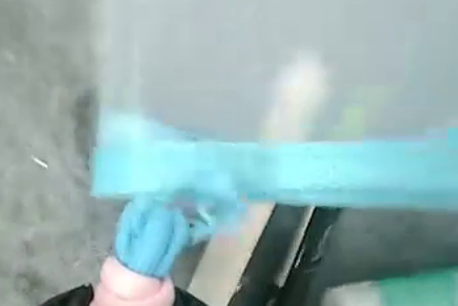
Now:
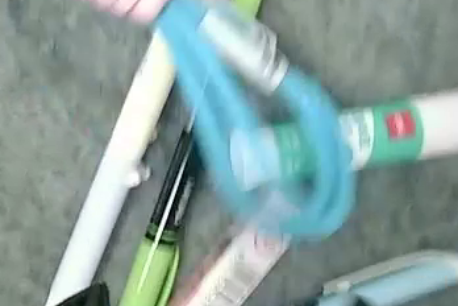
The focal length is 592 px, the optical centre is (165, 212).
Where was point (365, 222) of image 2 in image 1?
out of view
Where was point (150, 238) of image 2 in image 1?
out of view
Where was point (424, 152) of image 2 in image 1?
out of view
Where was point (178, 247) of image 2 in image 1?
out of view
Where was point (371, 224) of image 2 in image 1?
out of view
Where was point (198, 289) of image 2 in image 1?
out of view
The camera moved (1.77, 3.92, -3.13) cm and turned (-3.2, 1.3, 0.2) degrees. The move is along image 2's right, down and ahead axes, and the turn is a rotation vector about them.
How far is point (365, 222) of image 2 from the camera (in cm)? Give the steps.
Same point in image 1: out of view, so can't triangulate
Estimated depth ≈ 21.4 cm
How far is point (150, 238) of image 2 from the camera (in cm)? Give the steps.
Same point in image 1: out of view, so can't triangulate
Estimated depth ≈ 20.1 cm
